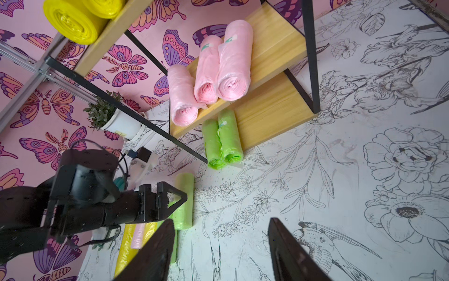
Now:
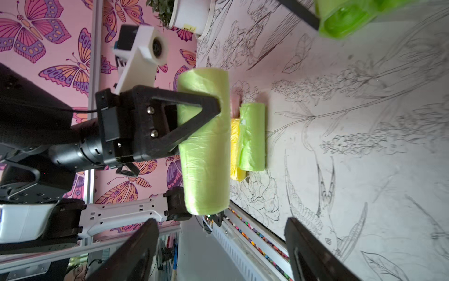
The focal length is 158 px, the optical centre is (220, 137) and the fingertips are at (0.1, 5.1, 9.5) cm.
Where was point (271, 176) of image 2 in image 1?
[180, 267]
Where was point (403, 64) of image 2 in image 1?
[240, 186]
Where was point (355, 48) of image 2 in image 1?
[224, 175]
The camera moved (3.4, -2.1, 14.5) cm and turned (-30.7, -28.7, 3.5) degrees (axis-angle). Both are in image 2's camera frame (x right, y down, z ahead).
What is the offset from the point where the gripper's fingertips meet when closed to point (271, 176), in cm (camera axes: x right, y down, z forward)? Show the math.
In image 1: (180, 267)
Lens distortion: small, but non-square pixels can throw off triangulation
Depth by eye ≈ 32.4 cm
Right of the camera ≈ 10.6 cm
Down from the camera ≈ 7.4 cm
Offset = (right, down, depth) − fingertips = (10.6, 7.4, 32.4) − (0.1, 5.1, 9.5) = (10.5, 2.3, 22.9) cm
If I closed now, would that point be between the fingertips? no
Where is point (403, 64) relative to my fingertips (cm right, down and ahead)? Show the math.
In image 1: (240, 186)
Lens distortion: small
Corrected for the turn = (240, 186) rotated by (30.7, 28.7, -3.5) degrees = (336, 94)
Disparity in x = 336 − 403 = -67 px
Pixels from centre = 336 − 220 = 116 px
Depth = (focal length × move right − pixels from centre × move ahead) ÷ disparity = (158 × 3.4 − 116 × 14.5) ÷ (-67) = (537.2 − 1682) ÷ (-67) = -1144.8 ÷ (-67) = 17.1 cm
Right of the camera ≈ 19.9 cm
Down from the camera ≈ -7.3 cm
Offset = (right, down, depth) − fingertips = (19.9, -7.3, 17.1) − (0.1, 5.1, 9.5) = (19.8, -12.4, 7.6) cm
If I closed now, would that point be between the fingertips? no
